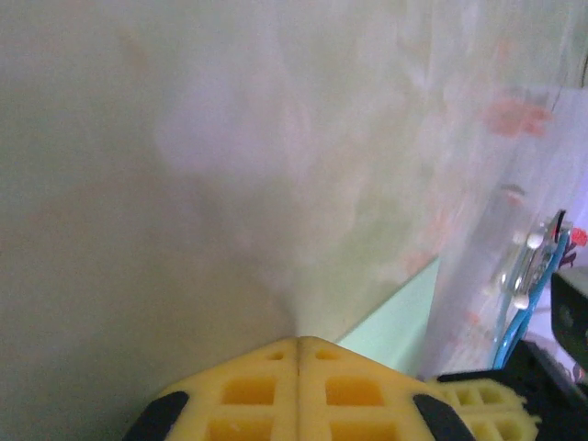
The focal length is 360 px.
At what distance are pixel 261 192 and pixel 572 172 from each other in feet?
1.612

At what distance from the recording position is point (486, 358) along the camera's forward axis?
381 mm

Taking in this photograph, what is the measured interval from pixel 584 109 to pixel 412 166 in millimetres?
342

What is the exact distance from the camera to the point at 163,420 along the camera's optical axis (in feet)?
0.185

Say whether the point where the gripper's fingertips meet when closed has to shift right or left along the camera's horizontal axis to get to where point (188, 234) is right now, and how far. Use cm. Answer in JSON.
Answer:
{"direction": "left", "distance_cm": 1.9}

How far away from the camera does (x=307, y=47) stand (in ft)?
0.215

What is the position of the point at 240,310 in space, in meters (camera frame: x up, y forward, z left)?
(-0.019, 0.075, 0.011)

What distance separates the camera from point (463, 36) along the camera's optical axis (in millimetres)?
110

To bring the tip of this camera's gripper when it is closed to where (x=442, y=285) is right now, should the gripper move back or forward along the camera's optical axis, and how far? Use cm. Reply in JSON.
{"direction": "forward", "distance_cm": 8.0}

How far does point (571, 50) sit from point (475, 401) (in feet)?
0.700

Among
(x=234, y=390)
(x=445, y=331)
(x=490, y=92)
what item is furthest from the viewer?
(x=445, y=331)

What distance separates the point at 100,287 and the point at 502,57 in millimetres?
157

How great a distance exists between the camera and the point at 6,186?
40mm

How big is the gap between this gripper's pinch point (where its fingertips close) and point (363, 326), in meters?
0.036

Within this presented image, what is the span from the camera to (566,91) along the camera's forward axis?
24.9 cm

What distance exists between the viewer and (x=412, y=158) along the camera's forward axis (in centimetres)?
11.0

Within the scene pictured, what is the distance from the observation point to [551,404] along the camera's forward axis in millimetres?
170

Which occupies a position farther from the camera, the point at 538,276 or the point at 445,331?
the point at 538,276

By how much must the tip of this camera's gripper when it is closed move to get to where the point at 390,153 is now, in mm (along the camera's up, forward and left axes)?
(48, 4, -26)

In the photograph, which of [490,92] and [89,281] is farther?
[490,92]

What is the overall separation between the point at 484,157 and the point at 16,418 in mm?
177

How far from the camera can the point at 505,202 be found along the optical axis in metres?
0.220

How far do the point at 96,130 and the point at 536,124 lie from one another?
9.61 inches

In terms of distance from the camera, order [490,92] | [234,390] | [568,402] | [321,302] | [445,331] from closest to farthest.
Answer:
1. [234,390]
2. [321,302]
3. [490,92]
4. [568,402]
5. [445,331]

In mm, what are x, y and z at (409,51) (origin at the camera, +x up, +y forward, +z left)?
(42, 90, -29)

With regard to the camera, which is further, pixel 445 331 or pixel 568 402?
pixel 445 331

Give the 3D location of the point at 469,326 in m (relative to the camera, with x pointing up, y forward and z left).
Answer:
(-0.076, 0.258, -0.126)
